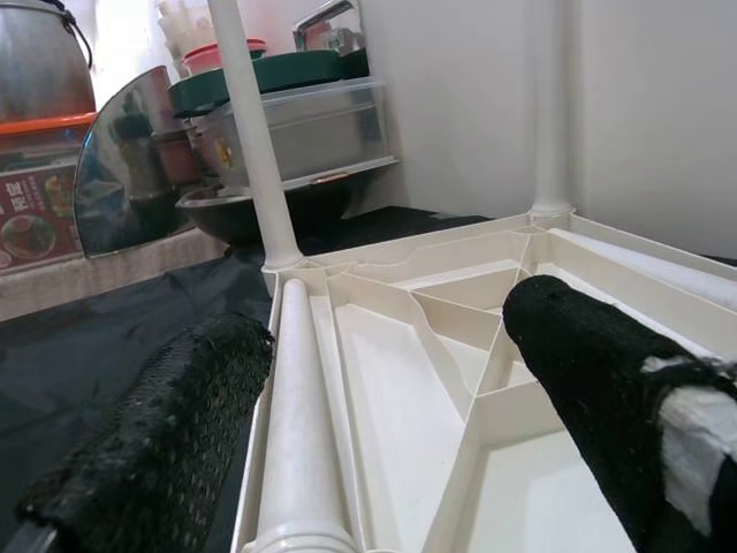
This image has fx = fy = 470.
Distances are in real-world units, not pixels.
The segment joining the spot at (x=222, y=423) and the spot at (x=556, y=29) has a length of 58.4 centimeters.
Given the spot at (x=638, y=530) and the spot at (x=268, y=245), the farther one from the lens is the spot at (x=268, y=245).
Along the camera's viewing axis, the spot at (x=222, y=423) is 7.8 centimeters out.
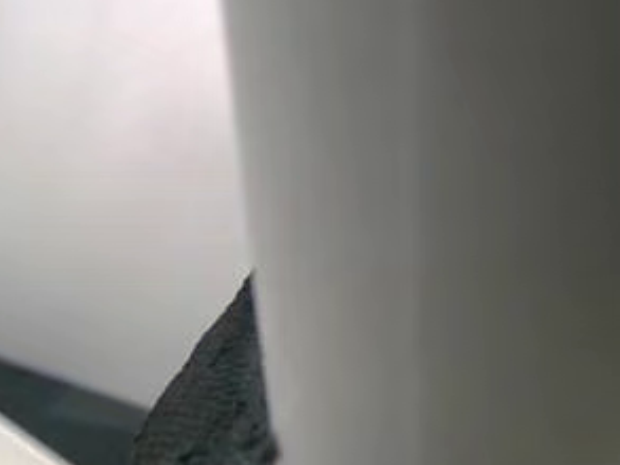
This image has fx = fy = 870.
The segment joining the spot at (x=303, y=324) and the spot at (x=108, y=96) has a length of 47.5 centimeters.
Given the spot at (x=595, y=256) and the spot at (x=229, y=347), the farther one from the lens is the spot at (x=229, y=347).
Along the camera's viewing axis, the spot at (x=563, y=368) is 5.0 centimeters out.
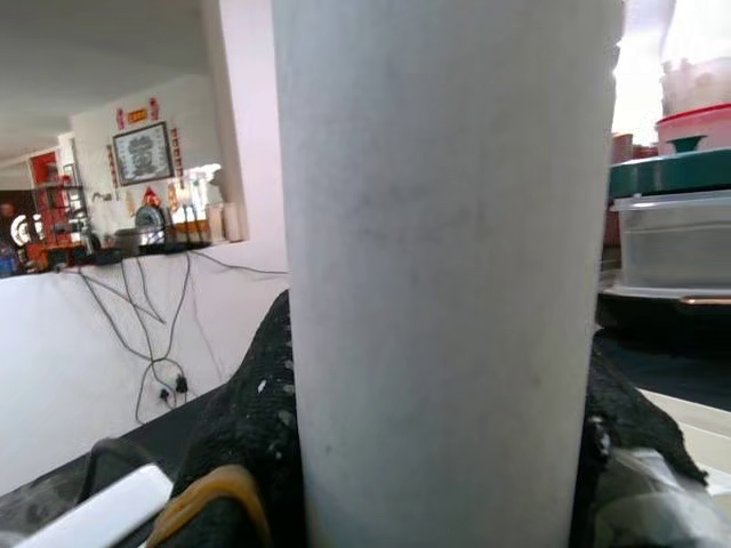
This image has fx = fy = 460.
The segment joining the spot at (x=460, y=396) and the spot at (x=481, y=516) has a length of 1.5 centimeters.
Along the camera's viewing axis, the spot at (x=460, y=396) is 5.4 centimeters out.
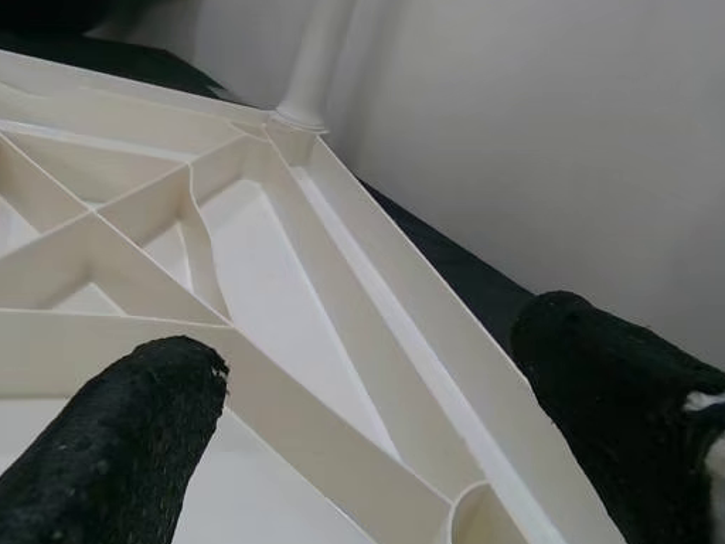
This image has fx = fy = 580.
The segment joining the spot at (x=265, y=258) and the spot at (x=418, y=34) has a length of 24.0 centimeters.
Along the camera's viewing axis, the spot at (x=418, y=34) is 46.5 centimeters out.
